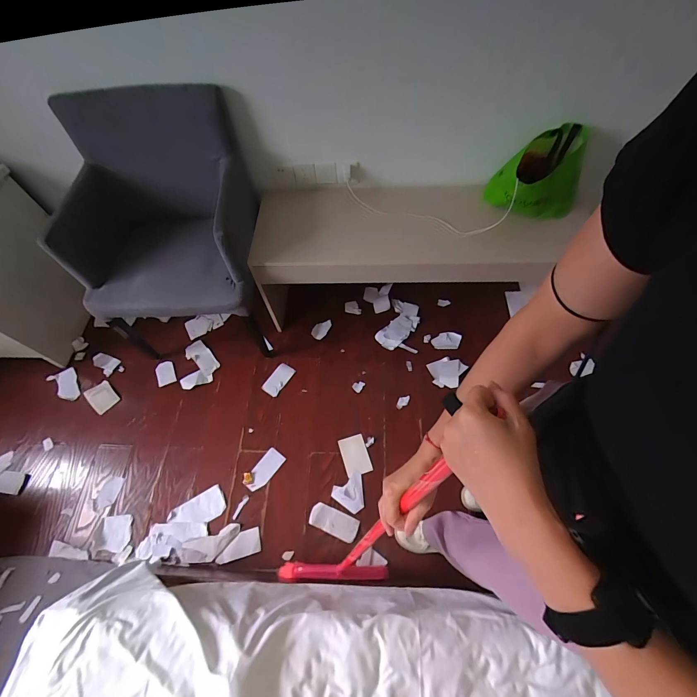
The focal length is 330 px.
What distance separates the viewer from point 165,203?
133.1 cm

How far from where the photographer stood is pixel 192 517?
1232 mm

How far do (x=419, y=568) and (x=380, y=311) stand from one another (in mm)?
1064

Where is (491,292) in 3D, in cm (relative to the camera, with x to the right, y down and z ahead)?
(70.0, -27.7, 162.5)

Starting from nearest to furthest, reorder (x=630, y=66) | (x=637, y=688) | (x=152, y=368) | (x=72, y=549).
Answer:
1. (x=637, y=688)
2. (x=630, y=66)
3. (x=72, y=549)
4. (x=152, y=368)

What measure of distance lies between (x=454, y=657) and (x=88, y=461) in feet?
4.860

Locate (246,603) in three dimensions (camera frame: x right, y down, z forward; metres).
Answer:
(-0.246, 0.613, 0.799)

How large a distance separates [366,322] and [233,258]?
0.701 m

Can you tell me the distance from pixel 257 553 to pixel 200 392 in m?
0.697

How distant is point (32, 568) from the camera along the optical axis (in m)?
1.187

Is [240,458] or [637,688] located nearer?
[637,688]

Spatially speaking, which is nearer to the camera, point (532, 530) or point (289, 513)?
point (532, 530)

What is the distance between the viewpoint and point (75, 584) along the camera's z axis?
3.771 ft

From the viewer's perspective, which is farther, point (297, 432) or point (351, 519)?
point (297, 432)

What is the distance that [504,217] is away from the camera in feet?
3.597

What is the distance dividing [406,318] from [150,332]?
1216mm

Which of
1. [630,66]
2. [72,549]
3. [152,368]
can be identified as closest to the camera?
[630,66]

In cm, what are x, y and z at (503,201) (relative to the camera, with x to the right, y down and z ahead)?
(53.0, -50.3, 113.8)

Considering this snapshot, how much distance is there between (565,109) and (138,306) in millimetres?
1529

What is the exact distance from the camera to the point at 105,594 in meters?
0.799

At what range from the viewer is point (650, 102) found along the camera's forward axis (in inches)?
42.27

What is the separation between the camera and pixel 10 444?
4.559ft

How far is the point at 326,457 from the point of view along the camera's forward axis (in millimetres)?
1318
